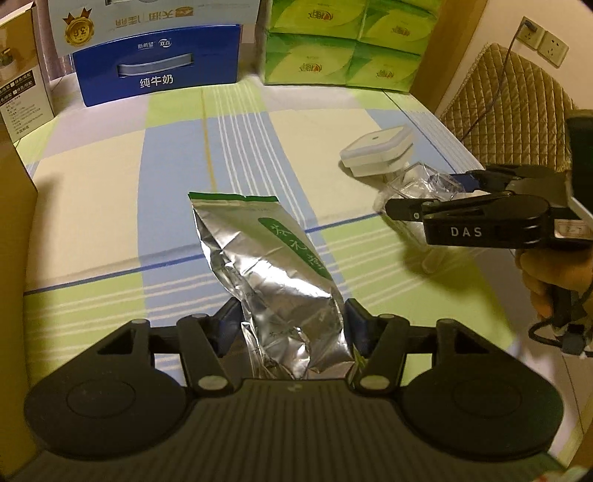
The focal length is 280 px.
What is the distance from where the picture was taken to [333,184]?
0.841ft

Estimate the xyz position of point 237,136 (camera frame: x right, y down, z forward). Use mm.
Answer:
(-59, -105, 273)

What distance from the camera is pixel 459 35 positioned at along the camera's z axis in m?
0.567

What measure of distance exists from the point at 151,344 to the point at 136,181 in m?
0.190

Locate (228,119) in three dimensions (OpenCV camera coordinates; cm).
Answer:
(-7.4, -13.2, 28.7)

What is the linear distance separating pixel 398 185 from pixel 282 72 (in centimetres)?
23.5

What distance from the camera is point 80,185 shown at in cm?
20.4

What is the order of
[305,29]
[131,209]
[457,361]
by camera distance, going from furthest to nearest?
[305,29], [131,209], [457,361]

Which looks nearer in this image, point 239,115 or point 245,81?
point 239,115

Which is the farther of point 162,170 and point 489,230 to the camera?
point 162,170

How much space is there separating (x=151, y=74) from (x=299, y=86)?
8.27 inches

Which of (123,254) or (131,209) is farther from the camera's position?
(131,209)

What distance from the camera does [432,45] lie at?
589mm

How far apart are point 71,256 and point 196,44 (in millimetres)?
284

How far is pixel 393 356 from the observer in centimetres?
7.0

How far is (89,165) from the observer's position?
0.219 m

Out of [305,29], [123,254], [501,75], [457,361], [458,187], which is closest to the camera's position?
[457,361]

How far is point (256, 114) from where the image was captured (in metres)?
0.301

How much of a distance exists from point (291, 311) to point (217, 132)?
222 mm

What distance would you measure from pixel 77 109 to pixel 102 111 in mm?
58

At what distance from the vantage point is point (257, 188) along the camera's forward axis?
9.33 inches

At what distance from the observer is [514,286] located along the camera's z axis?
228 millimetres

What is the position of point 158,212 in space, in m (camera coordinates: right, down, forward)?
(-0.111, -0.019, 0.206)
